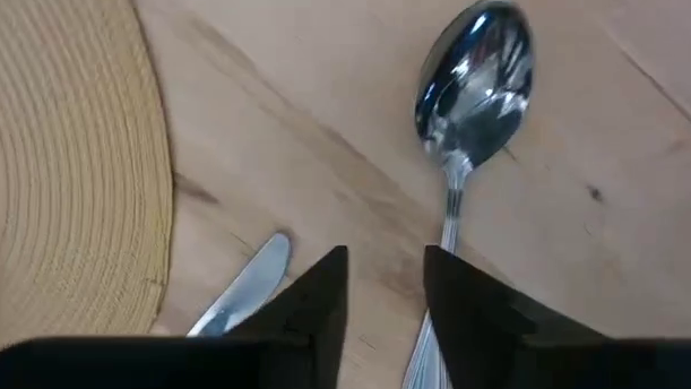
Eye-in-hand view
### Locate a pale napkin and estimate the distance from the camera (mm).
No pale napkin visible

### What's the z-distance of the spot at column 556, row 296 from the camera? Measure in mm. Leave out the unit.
158

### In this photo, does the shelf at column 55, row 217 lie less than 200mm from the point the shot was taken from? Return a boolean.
Not visible

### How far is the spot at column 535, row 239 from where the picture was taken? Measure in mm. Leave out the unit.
152

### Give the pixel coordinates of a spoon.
column 474, row 63

